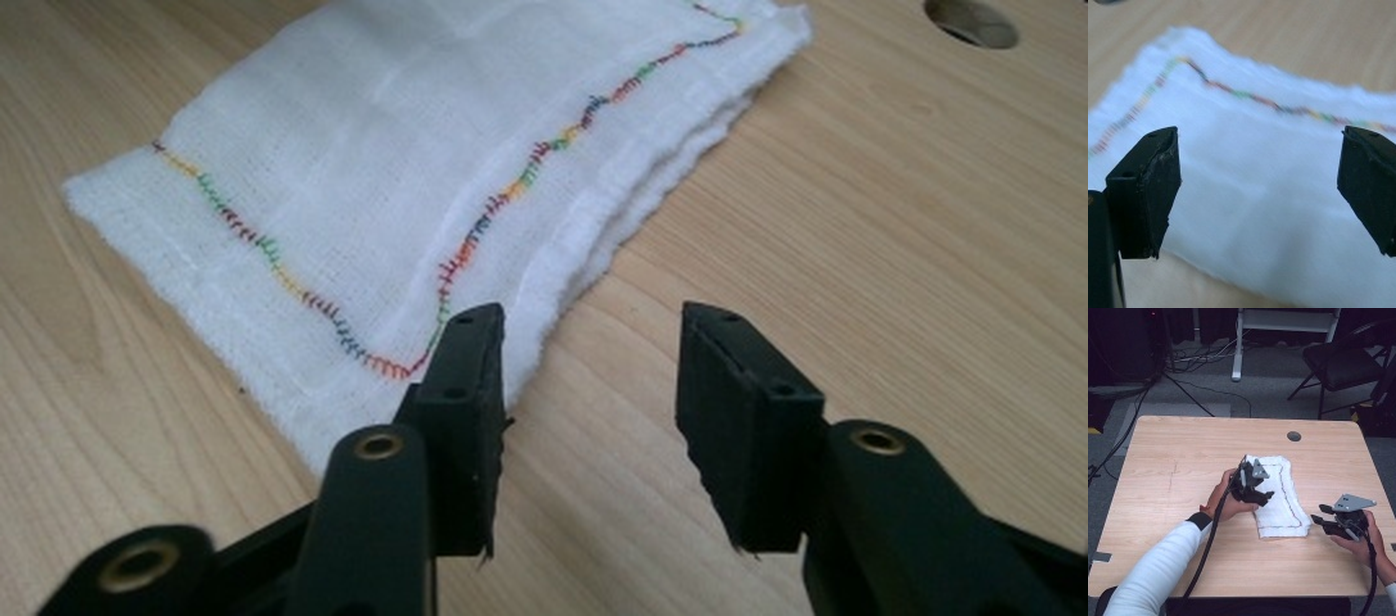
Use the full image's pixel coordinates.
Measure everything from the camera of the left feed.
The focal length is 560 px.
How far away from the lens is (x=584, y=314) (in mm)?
166

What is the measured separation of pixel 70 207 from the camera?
16.4 cm

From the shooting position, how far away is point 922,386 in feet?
0.547

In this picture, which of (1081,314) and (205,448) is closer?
(205,448)

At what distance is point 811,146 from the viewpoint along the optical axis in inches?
8.70

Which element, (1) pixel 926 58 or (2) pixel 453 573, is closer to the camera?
(2) pixel 453 573

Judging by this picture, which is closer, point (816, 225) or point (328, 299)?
point (328, 299)

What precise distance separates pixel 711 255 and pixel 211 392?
151 millimetres

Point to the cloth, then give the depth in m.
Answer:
(425, 140), 0.180 m

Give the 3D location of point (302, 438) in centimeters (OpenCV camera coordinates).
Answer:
(-5.4, 2.9, 12.6)

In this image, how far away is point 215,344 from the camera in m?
0.142

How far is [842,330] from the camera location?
0.174 meters

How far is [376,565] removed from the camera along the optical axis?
0.164 feet

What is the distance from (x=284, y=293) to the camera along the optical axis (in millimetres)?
143

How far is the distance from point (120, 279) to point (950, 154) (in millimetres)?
299

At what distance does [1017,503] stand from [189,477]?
211mm

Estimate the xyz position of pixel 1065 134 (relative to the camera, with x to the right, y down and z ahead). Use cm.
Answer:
(23.1, -7.7, 24.7)

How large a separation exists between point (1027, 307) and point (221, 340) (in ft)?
0.822
